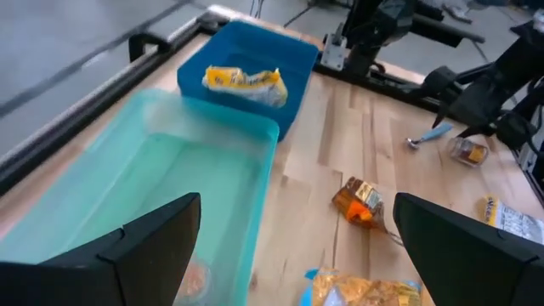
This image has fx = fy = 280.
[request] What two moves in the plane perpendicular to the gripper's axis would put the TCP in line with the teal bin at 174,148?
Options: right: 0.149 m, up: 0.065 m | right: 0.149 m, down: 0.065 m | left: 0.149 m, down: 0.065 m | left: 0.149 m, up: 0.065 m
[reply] left: 0.149 m, down: 0.065 m
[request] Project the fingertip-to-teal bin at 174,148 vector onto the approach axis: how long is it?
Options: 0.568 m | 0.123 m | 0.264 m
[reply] 0.264 m
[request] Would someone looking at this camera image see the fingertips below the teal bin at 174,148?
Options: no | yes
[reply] yes
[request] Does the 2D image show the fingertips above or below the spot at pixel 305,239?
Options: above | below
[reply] above
